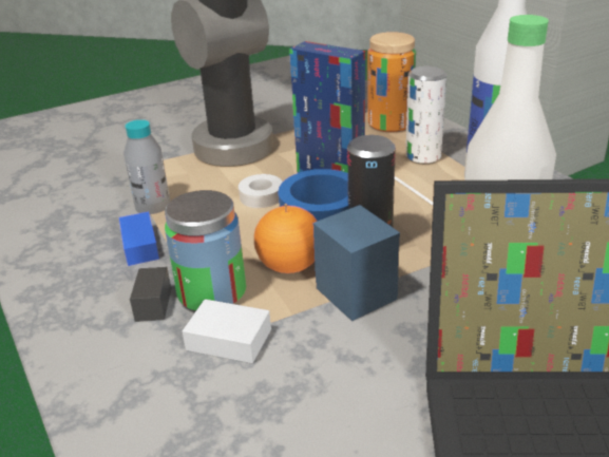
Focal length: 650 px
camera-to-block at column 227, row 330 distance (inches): 25
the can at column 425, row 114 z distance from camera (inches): 36
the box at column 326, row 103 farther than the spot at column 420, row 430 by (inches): 11
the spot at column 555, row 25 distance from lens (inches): 80
